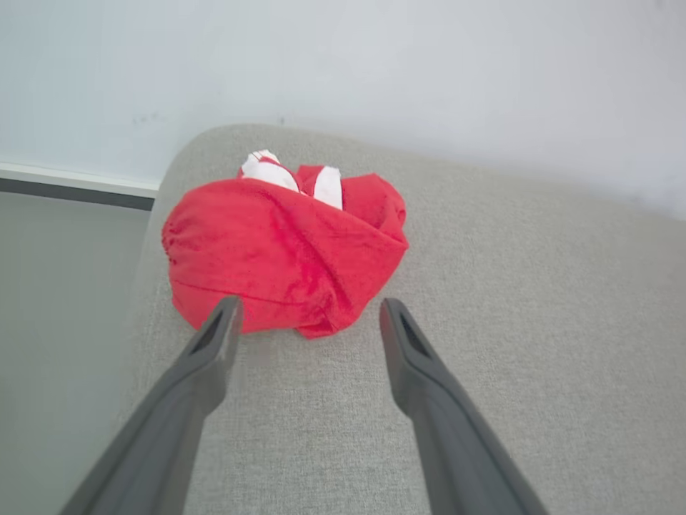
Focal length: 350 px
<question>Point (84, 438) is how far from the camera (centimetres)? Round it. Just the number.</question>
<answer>42</answer>
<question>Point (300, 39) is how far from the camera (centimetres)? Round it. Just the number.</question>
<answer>43</answer>
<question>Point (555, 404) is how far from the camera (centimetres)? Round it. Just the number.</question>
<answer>28</answer>
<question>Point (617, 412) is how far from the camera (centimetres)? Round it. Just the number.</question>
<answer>30</answer>
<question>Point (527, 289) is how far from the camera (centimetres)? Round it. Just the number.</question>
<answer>34</answer>
